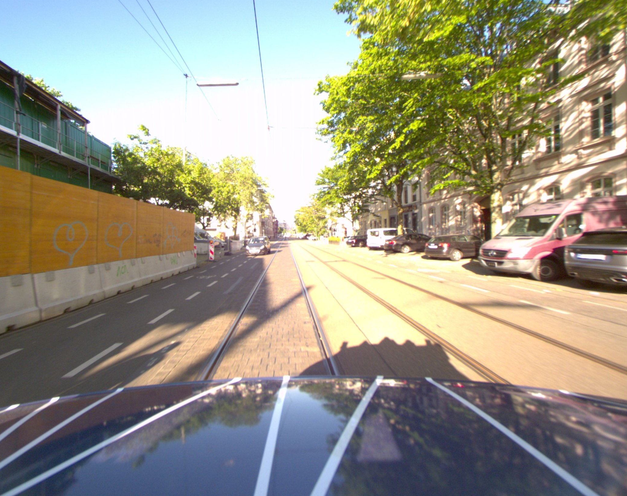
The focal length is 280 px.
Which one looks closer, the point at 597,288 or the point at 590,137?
the point at 597,288

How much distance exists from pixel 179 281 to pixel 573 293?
12777mm

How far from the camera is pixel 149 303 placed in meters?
7.23

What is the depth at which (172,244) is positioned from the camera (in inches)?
474

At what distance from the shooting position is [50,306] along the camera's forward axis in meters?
5.50

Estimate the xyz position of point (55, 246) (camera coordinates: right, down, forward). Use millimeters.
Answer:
(-5834, -31, 5651)

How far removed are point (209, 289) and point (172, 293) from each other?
3.80 ft

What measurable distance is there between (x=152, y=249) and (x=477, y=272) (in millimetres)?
13138

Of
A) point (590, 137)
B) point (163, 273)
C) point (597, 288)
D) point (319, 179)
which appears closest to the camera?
point (597, 288)

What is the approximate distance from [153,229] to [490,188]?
1447cm

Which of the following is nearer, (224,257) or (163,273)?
(163,273)

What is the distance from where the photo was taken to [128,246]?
8565 mm

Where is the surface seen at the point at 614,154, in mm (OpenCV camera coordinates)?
(12611, -3988, 12981)

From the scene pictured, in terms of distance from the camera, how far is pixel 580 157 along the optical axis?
14.4 m

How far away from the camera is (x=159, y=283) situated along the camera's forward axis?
10.5m

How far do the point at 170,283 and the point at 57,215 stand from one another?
529 cm

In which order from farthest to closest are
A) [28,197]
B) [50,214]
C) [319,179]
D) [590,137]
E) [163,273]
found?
[319,179] → [590,137] → [163,273] → [50,214] → [28,197]

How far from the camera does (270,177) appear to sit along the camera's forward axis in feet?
225

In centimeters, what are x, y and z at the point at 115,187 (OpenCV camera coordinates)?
(-1646, -494, 2103)

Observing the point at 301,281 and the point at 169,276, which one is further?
the point at 169,276

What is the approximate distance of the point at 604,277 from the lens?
709 cm

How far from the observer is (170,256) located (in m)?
11.8

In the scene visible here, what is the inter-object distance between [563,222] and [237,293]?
10.2 m
